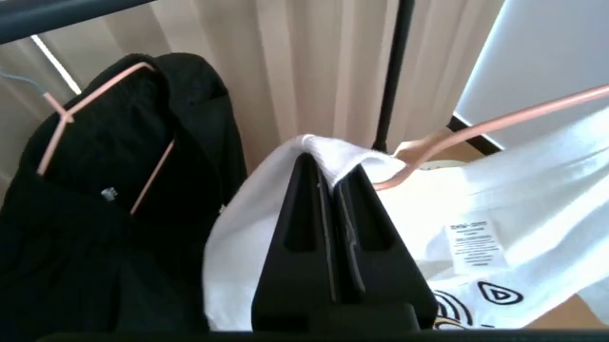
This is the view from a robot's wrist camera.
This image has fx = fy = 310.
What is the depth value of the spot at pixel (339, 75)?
About 92.7 cm.
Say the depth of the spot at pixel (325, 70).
Roughly 88.9 cm from the viewpoint.
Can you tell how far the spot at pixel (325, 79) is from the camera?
That's 91.1 cm.
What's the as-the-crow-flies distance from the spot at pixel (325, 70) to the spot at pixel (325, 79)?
approx 2.9 cm
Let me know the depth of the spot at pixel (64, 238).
Approximately 25.5 cm.
